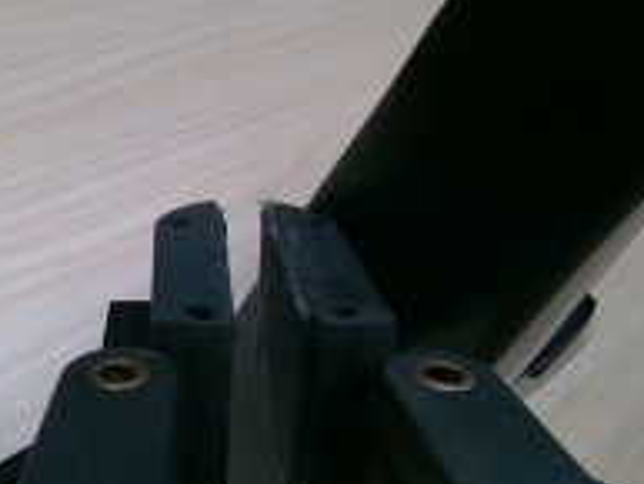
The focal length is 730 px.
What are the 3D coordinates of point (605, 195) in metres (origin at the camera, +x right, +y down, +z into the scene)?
(0.039, -0.006, 0.110)

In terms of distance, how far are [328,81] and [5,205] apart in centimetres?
20.2

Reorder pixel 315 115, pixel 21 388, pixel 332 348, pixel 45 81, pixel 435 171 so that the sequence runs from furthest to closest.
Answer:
pixel 315 115, pixel 45 81, pixel 21 388, pixel 435 171, pixel 332 348

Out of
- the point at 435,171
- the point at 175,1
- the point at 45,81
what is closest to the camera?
the point at 435,171

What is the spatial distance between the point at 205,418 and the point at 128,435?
0.02 meters

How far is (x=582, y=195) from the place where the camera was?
0.322ft

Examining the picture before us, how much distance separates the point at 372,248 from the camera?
0.381 ft

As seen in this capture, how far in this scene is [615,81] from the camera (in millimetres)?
92

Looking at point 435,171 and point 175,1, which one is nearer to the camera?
point 435,171

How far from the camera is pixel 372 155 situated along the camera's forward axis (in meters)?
0.11

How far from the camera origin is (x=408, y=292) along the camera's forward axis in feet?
0.37

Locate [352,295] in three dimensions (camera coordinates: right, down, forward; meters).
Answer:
(0.003, 0.006, 0.089)

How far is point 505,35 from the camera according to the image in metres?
0.09

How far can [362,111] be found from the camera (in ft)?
1.31

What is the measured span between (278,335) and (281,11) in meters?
0.38

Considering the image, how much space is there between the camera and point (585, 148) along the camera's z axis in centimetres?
9.8

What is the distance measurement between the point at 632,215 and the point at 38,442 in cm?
9.2

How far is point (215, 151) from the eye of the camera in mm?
334

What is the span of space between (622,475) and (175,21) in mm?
302

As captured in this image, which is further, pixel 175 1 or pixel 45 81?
pixel 175 1

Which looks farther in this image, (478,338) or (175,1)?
(175,1)

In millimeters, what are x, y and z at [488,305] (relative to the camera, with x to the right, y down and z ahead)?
(23, 9, 106)
